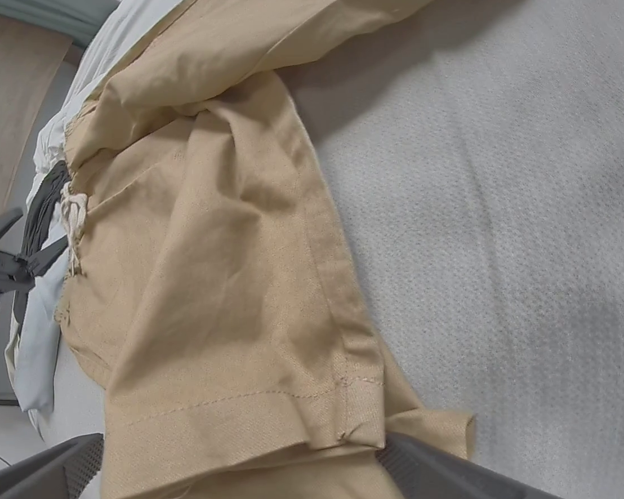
Depth-wise, of pixel (x=467, y=406) and pixel (x=21, y=424), the nearer is pixel (x=467, y=406).
Pixel (x=75, y=299) and pixel (x=467, y=406) sit about 33 cm from each other.
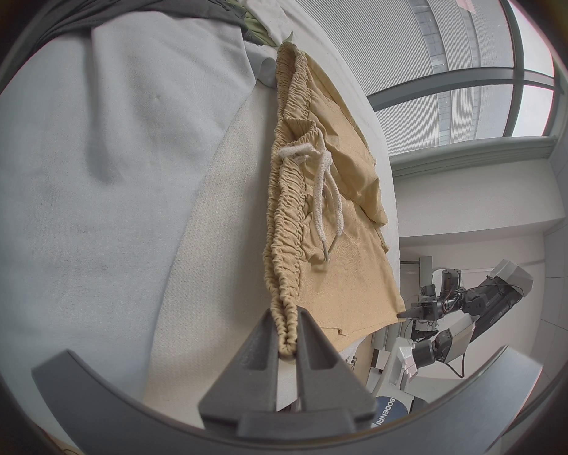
Depth-wise, of pixel (x=376, y=199) and pixel (x=334, y=109), the nearer is pixel (x=334, y=109).
Pixel (x=416, y=250) and pixel (x=218, y=267) sit about 276 cm from each other.
